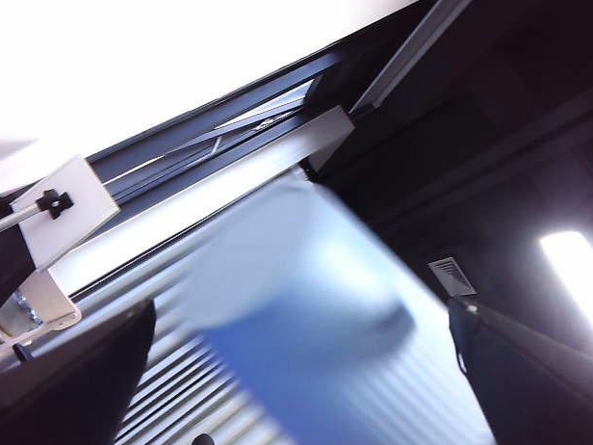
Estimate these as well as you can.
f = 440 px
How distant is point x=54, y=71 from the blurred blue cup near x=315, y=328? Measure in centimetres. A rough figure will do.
about 104 centimetres
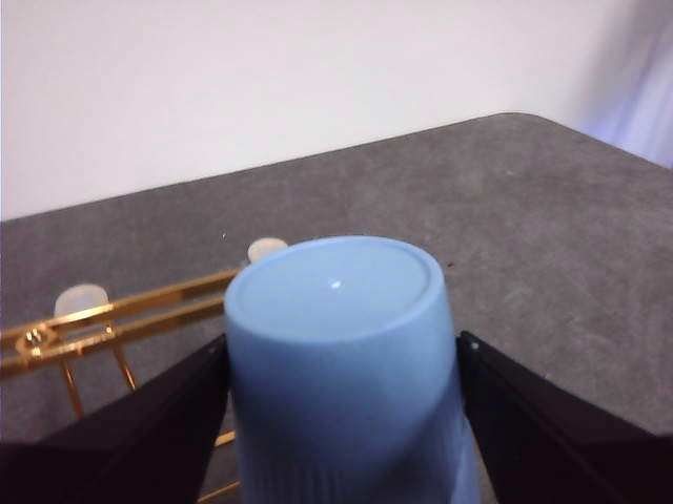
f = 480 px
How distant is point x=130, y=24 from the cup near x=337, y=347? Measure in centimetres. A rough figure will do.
about 51 centimetres
